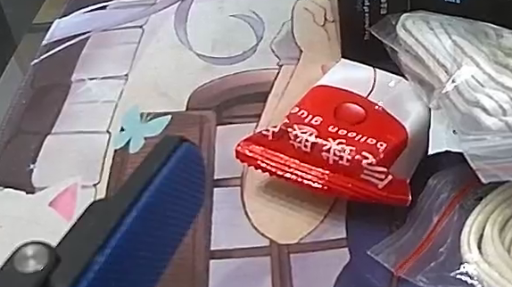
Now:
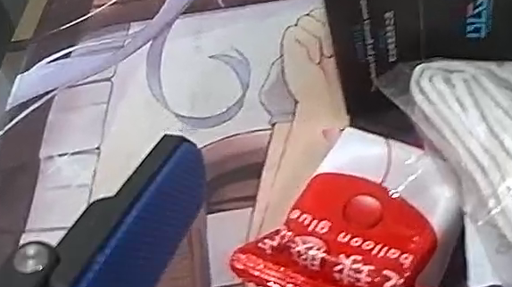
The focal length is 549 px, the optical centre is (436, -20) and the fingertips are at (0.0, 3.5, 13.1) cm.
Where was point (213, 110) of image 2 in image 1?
[231, 53]
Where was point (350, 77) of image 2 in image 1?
[348, 28]
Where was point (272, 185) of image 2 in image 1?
[275, 108]
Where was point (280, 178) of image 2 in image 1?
[282, 103]
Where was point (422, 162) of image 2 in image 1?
[401, 84]
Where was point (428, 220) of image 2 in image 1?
[402, 124]
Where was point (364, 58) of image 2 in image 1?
[361, 7]
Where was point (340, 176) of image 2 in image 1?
[333, 88]
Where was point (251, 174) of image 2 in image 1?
[258, 99]
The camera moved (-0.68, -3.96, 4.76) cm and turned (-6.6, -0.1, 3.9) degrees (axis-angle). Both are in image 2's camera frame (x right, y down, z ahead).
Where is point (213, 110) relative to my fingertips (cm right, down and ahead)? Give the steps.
In image 1: (231, 53)
Lens distortion: large, but it mostly cancels out here
Corrected for the turn = (231, 53) rotated by (6.6, 0.1, -3.9) degrees = (237, 3)
Parallax in y = 3 - 110 = -107 px
Pixels from centre = 3 - (-20) = 23 px
Depth = (focal length * move down - pixels from centre * move ahead) / parallax = (549 * (-3.96) - 23 * 4.76) / (-107) = (-2174.04 - 109.48) / (-107) = -2283.52 / (-107) = 21.3 cm
Right of the camera ≈ -9.4 cm
Down from the camera ≈ 5.5 cm
Offset = (right, down, depth) - fingertips = (-9.4, 5.5, 21.3) - (0.0, 3.5, 13.1) = (-9.4, 2.0, 8.2) cm
Between the fingers? no
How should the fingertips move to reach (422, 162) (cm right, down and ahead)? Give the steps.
In image 1: (401, 84)
Lens distortion: small
Corrected for the turn = (401, 84) rotated by (6.6, 0.1, -3.9) degrees = (407, 22)
Parallax in y = 22 - 162 = -140 px
Pixels from centre = 22 - (-20) = 42 px
Depth = (focal length * move down - pixels from centre * move ahead) / parallax = (549 * (-3.96) - 42 * 4.76) / (-140) = (-2174.04 - 199.92) / (-140) = -2373.96 / (-140) = 17.0 cm
Right of the camera ≈ -0.5 cm
Down from the camera ≈ 5.8 cm
Offset = (right, down, depth) - fingertips = (-0.5, 5.8, 17.0) - (0.0, 3.5, 13.1) = (-0.5, 2.3, 3.9) cm
Between the fingers? no
